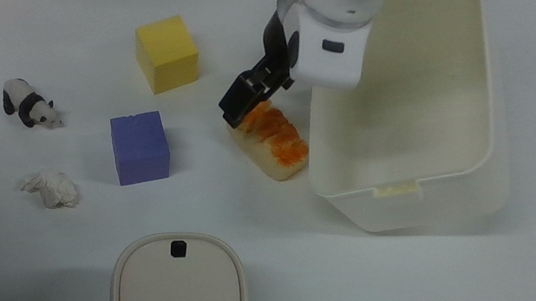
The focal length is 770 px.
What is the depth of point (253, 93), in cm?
79.5
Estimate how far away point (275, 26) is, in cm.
77.0
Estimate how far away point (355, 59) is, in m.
0.713
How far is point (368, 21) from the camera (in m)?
0.721
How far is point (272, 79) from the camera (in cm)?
81.1
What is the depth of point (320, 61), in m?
0.704
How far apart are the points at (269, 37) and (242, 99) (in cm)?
6.9
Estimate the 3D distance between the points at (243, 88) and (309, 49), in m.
0.112
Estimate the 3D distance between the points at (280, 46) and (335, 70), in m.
0.086
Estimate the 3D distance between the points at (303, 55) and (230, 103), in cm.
14.6
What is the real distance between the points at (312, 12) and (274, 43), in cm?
7.7
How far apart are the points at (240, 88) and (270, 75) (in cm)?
3.4
